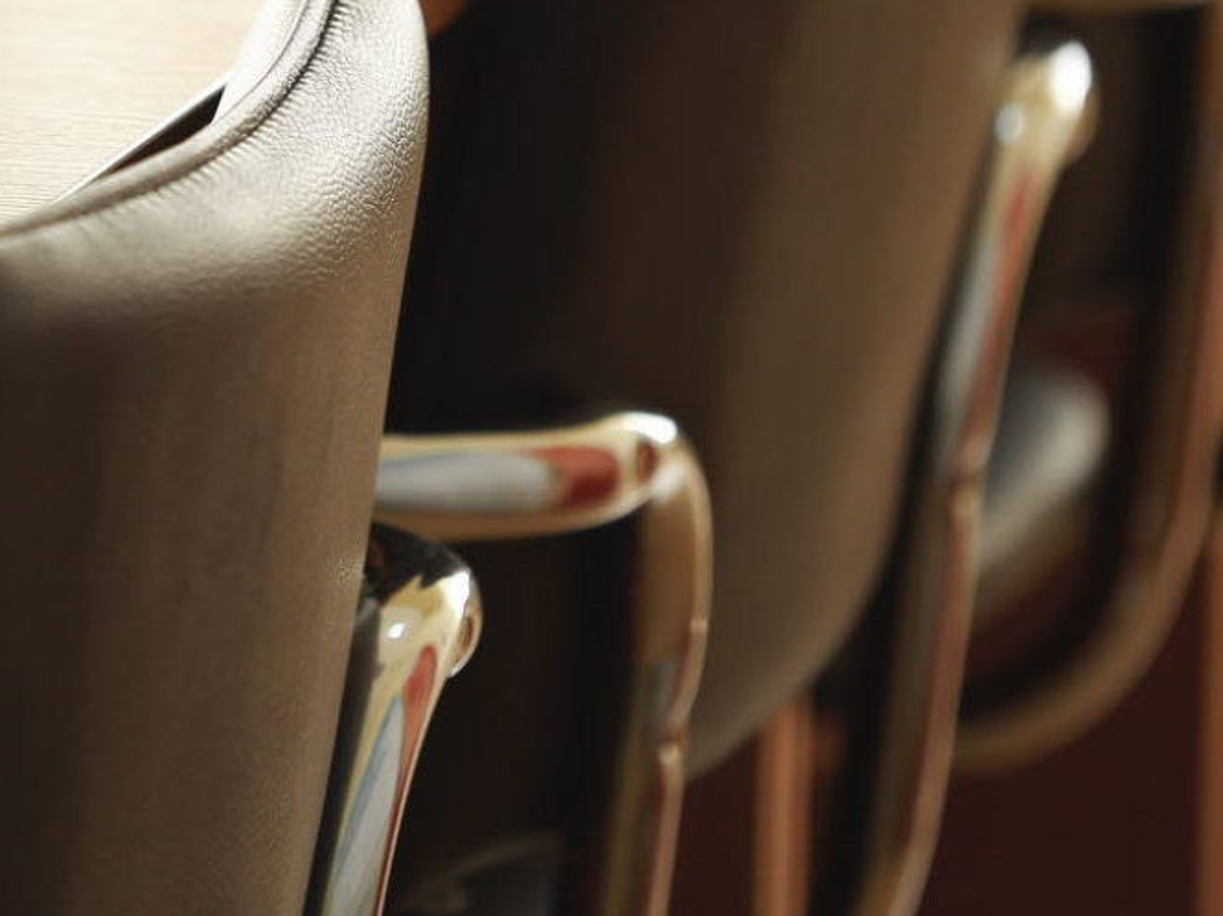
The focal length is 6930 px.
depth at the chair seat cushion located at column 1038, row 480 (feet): 5.9
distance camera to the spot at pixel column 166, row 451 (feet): 3.8
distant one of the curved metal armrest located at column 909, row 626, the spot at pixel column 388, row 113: curved metal armrest located at column 909, row 626
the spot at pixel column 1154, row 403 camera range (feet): 5.7
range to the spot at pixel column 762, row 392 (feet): 4.8
